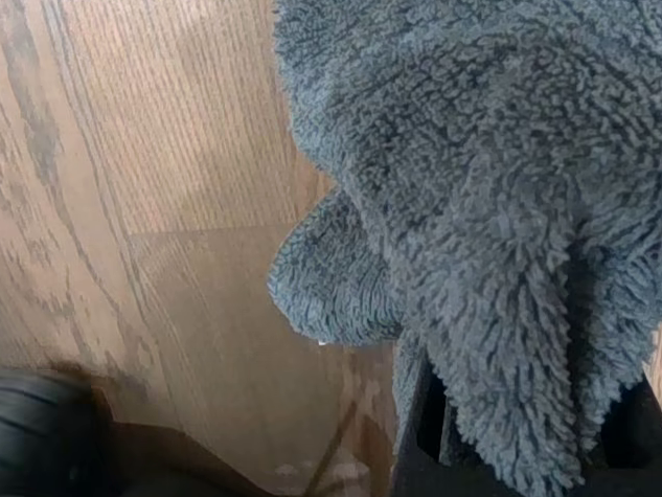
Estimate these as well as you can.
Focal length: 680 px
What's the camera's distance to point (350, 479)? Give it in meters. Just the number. 0.564
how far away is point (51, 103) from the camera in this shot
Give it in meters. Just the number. 0.503
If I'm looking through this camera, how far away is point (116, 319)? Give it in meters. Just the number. 0.556
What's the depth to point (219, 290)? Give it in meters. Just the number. 0.528
